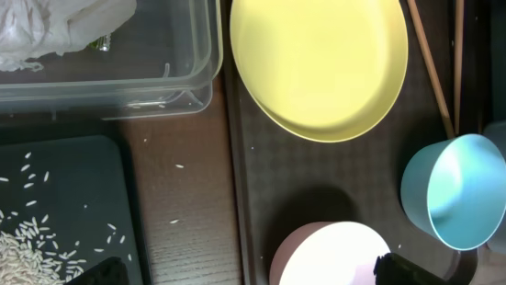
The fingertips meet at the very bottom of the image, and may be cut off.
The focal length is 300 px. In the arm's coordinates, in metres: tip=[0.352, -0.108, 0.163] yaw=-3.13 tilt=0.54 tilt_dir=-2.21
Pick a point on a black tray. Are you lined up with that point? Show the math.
Black tray: at (86, 196)
Going straight down, the gripper lands at: (180, 199)
Offset right in the image ~ -0.072 m
Offset up in the image ~ 0.006 m
Image right, in the arm's axes = (cos(yaw), sin(yaw)) = (cos(-3.13), sin(-3.13)) = (-1.000, -0.012)
Image up, in the arm's axes = (-sin(yaw), cos(yaw)) = (0.012, -1.000)
Move = offset right * image right + offset up * image up = -0.072 * (-1.000, -0.012) + 0.006 * (0.012, -1.000) = (0.072, -0.005) m
Target = tip + move = (0.352, -0.108) + (0.072, -0.005) = (0.424, -0.113) m
Length of the move = sqrt(0.072**2 + (-0.005)**2) = 0.072 m
Lined up (within 0.02 m)? 0.072 >= 0.02, so no
